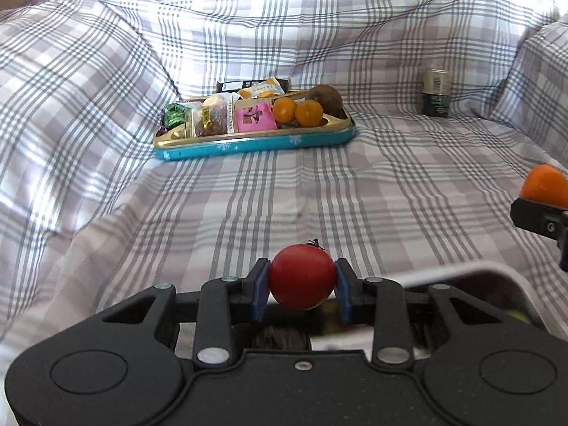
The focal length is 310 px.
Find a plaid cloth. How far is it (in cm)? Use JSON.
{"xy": [48, 174], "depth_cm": 27.7}
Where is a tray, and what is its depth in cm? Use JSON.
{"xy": [175, 144], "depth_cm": 40.6}
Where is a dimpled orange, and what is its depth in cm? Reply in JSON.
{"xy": [546, 185], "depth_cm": 14.8}
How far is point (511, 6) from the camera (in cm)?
43.2
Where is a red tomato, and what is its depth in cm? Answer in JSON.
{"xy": [302, 271], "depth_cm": 13.4}
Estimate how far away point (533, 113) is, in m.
0.444
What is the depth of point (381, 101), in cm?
58.9
